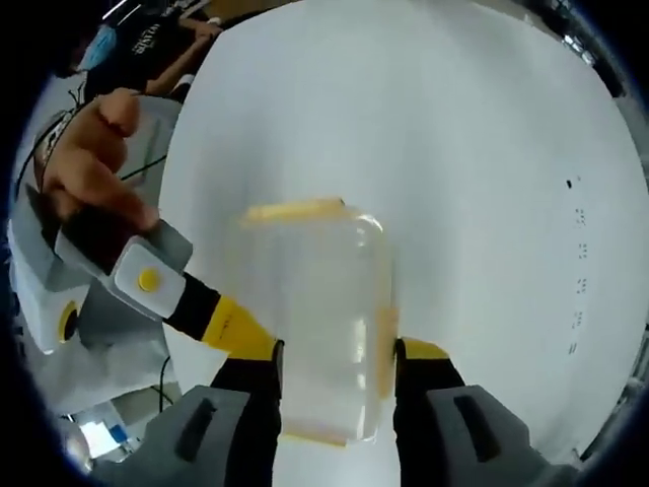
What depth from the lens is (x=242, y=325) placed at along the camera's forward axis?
0.317 feet

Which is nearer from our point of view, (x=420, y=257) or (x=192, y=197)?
(x=420, y=257)

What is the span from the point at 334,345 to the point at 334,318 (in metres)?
0.03

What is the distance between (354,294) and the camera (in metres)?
0.18

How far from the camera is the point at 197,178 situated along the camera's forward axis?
23.7 cm

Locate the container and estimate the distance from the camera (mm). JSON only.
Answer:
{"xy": [314, 304], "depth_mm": 193}

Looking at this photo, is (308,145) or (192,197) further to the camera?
(192,197)

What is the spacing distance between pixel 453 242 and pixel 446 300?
0.05m

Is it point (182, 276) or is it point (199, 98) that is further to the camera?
point (199, 98)

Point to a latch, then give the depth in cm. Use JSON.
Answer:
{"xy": [294, 210], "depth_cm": 20.0}

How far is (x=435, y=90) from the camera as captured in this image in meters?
0.17

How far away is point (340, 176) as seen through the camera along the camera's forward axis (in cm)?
19.1

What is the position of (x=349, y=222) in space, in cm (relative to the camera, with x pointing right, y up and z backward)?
(1.5, 2.1, -18.8)

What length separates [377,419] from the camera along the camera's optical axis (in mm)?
173

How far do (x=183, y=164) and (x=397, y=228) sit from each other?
30.8 centimetres

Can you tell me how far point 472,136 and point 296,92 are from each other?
20.3cm

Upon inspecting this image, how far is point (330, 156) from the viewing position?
0.19 m

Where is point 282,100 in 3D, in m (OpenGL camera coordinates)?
(-0.061, 0.177, -0.211)

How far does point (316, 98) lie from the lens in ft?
0.66
